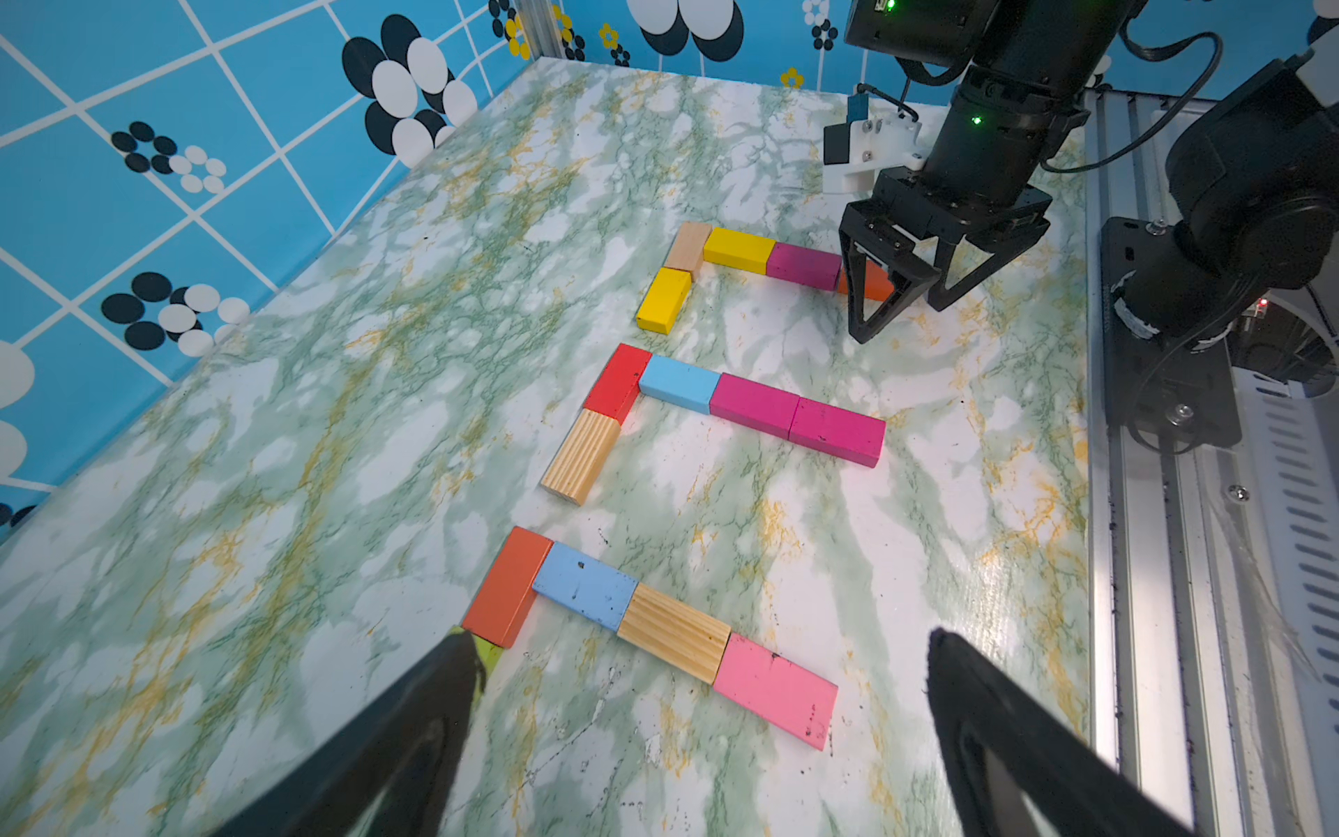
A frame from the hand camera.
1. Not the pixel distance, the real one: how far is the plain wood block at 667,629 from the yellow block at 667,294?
~24.5 cm
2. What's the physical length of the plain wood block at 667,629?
~5.8 cm
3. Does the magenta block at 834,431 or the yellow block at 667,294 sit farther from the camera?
The yellow block
